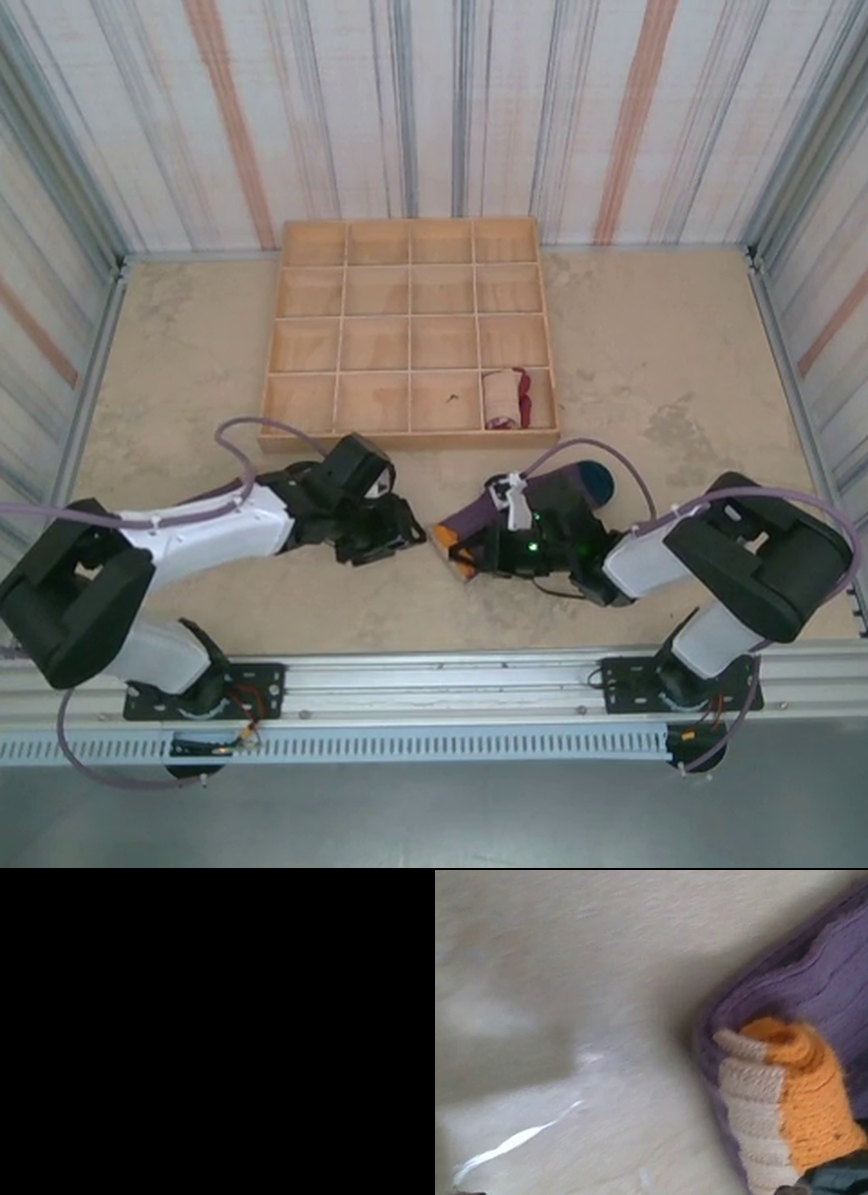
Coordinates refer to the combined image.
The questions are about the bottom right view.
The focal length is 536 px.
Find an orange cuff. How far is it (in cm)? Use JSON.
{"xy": [807, 1105], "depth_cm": 11.1}
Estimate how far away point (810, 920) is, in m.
0.132
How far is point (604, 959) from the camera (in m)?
0.105
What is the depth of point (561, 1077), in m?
0.110
